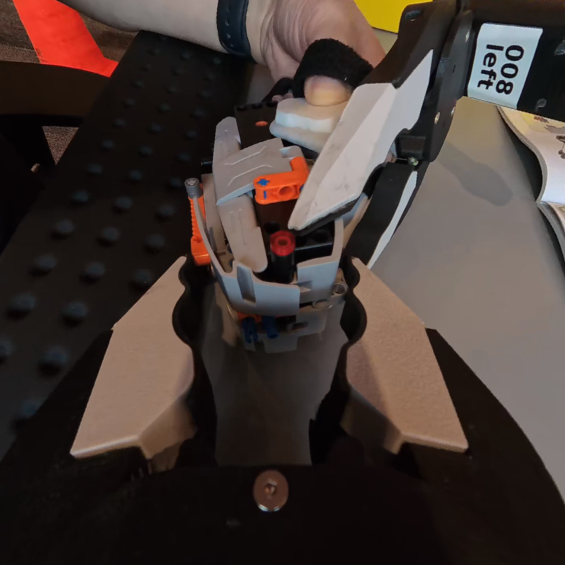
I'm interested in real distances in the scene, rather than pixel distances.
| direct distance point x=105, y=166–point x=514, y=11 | 0.228 m |
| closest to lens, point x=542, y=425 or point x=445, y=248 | Point x=542, y=425 |
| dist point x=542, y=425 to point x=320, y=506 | 0.175 m |
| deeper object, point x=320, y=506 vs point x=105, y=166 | Point x=105, y=166 |
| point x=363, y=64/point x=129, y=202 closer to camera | Point x=363, y=64 |
